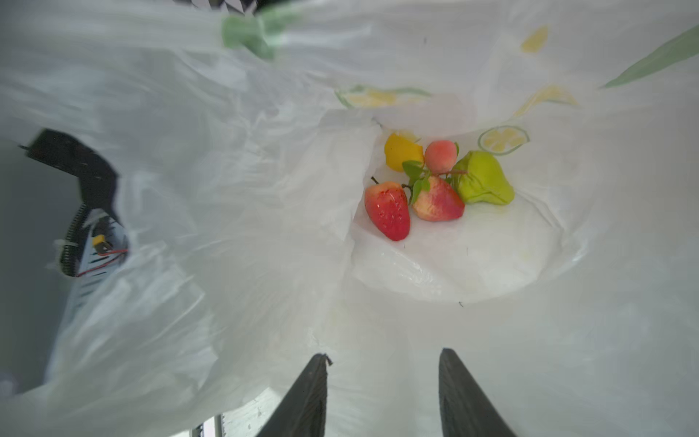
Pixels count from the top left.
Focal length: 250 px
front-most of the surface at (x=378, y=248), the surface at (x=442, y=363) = the surface at (x=442, y=363)
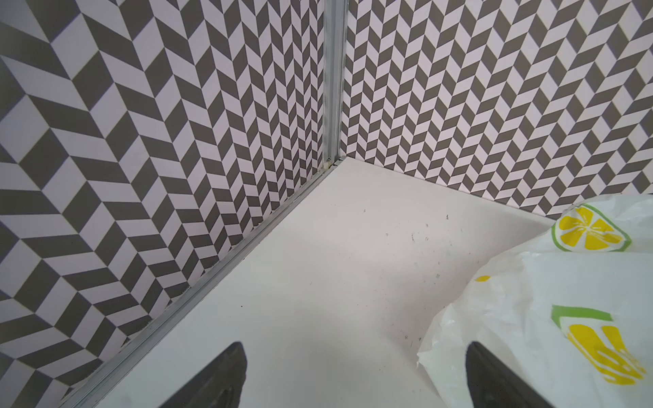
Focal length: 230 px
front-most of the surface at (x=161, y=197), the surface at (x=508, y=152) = the surface at (x=161, y=197)
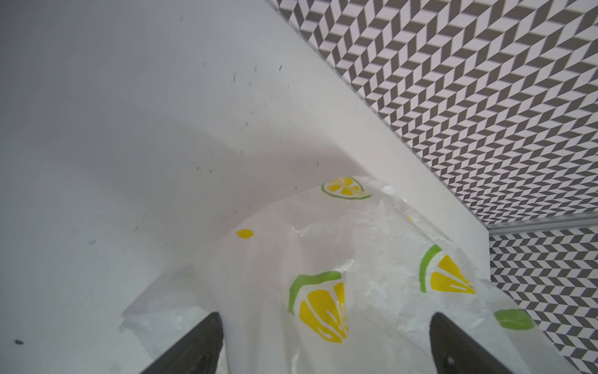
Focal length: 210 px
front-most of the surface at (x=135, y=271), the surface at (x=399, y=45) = the surface at (x=135, y=271)
